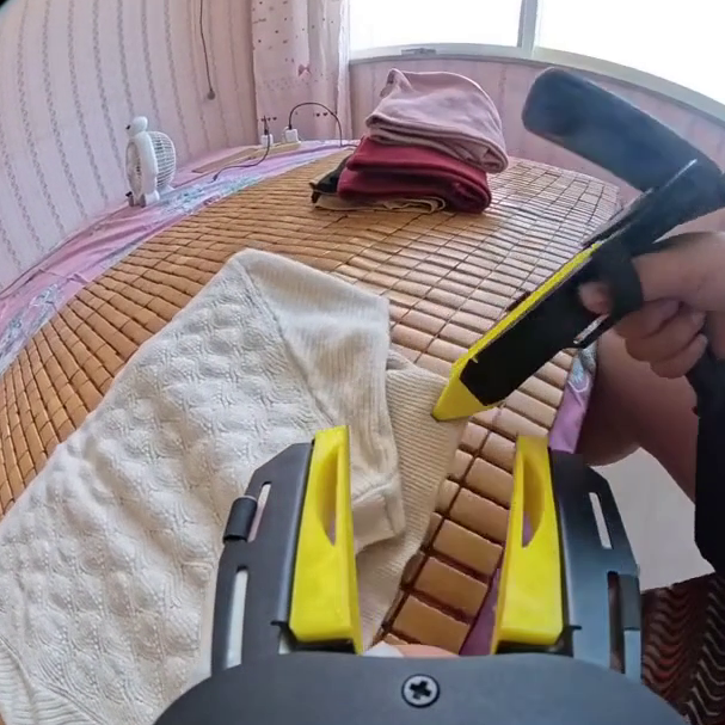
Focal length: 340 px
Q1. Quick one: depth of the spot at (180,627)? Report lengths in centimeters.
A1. 16.4 centimeters.

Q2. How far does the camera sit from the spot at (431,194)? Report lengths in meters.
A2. 0.583 meters.

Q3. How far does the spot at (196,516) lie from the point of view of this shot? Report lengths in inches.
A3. 8.5 inches.

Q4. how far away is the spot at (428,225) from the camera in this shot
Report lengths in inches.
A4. 21.9 inches.

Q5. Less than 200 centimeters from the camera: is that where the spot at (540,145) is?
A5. Yes.

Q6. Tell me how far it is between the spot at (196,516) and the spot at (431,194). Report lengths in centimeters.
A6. 60.6 centimeters.

